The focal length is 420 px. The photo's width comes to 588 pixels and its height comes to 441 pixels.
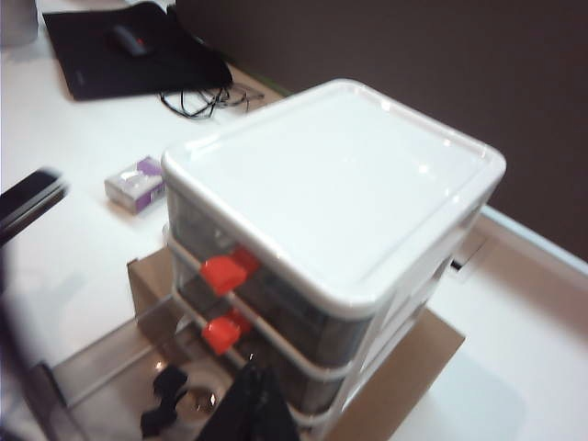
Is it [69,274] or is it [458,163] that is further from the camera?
[69,274]

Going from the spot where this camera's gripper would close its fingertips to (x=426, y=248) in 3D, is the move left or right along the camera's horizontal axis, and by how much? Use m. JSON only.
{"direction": "right", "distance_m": 0.067}

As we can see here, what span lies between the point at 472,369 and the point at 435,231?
0.977 feet

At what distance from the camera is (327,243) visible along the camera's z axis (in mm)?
180

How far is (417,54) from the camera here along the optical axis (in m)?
0.561

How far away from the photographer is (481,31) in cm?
49.4

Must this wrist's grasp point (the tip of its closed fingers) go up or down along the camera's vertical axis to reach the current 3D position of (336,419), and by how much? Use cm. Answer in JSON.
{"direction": "down", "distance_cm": 9.3}

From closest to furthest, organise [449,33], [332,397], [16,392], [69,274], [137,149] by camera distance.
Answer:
[332,397] → [16,392] → [69,274] → [449,33] → [137,149]

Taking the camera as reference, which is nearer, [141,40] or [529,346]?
[529,346]

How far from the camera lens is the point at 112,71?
2.381 ft

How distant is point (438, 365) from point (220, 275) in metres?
0.214

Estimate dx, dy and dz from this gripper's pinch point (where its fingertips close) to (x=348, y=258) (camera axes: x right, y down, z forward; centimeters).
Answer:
(3.0, -2.0, 8.0)

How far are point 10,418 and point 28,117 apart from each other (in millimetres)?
462

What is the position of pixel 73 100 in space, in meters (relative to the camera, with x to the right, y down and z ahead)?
(-0.362, -0.190, 0.674)

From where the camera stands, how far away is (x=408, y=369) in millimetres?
318

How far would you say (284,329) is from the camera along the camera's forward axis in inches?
7.82

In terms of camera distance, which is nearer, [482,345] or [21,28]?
[482,345]

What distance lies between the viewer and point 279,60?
736mm

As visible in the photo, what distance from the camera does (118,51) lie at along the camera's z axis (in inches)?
30.52

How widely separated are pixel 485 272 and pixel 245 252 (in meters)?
0.435

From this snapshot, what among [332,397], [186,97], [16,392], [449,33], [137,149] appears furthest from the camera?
[186,97]

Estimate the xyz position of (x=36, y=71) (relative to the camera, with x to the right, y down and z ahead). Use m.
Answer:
(-0.455, -0.256, 0.724)

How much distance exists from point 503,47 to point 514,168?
5.98 inches

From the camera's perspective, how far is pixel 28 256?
1.460 ft

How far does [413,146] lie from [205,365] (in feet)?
0.659

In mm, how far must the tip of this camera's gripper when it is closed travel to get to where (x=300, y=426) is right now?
163

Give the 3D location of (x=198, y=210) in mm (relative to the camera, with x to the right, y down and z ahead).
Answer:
(-48, -4, 198)
